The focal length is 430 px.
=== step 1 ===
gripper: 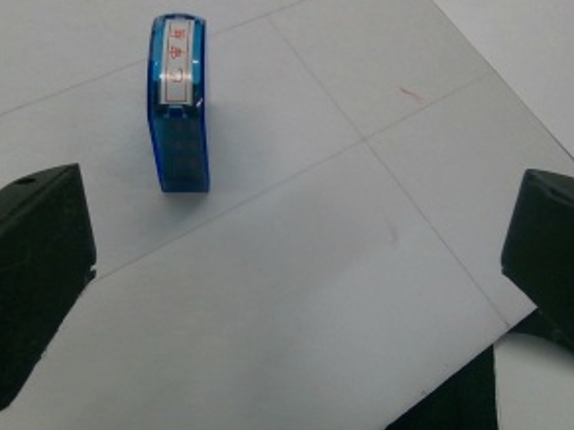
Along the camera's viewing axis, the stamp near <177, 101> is 0.140 m out.
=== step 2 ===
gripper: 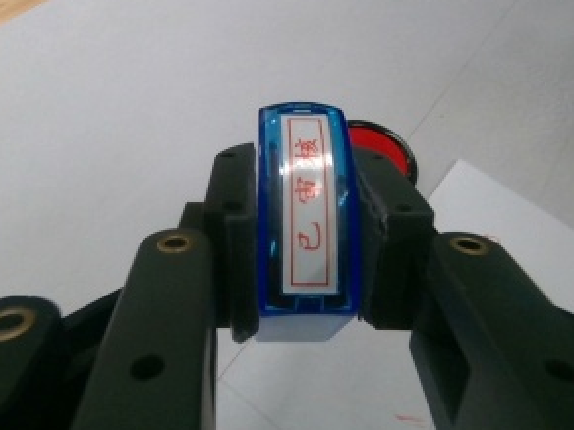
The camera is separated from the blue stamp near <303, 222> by 0.098 m.
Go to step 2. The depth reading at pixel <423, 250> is 0.088 m.
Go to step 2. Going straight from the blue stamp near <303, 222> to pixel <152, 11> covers 0.321 m.
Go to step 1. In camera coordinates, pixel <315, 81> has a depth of 0.221 m.
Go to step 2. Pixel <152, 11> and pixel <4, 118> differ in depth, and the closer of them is pixel <4, 118>.
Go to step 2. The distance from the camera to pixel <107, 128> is 0.273 m.
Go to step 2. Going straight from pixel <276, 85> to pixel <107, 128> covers 0.122 m.
